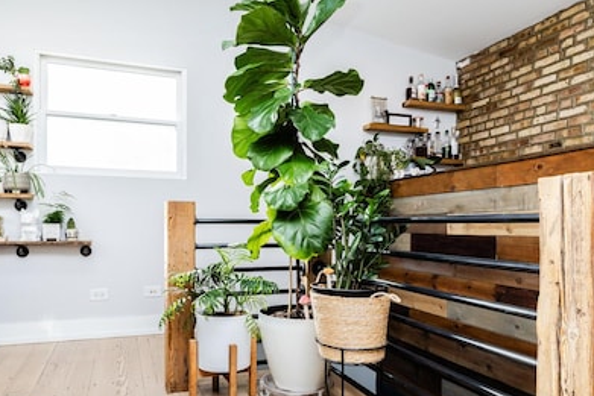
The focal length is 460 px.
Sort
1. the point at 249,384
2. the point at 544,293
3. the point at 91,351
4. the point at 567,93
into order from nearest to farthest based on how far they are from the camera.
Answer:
1. the point at 544,293
2. the point at 249,384
3. the point at 91,351
4. the point at 567,93

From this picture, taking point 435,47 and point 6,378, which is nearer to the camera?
point 6,378

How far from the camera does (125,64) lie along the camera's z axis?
367cm

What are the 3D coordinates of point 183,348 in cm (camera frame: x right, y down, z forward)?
(-55, 73, 216)

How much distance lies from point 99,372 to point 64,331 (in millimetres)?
1042

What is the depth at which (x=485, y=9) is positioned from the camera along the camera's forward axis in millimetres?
3759

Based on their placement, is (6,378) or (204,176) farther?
(204,176)

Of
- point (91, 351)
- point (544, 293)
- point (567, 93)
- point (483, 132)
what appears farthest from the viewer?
point (483, 132)

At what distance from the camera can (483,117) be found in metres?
4.36

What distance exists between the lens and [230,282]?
2.13 metres

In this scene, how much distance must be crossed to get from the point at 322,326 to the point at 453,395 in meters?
1.60

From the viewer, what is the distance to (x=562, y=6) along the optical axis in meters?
3.57

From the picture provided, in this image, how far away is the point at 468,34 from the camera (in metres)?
4.15

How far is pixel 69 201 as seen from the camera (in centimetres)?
344

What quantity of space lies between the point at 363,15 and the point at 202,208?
2.18m

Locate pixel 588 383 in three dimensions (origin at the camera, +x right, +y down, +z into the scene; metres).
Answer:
(0.56, 0.36, 0.86)

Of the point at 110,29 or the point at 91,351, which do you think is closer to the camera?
the point at 91,351

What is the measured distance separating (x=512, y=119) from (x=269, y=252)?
242cm

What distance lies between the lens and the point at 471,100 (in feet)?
14.8

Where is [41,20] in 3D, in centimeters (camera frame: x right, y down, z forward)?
(-189, -131, 346)

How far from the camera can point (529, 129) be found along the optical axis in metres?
3.84

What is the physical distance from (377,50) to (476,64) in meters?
0.96

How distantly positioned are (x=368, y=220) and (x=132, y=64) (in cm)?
264
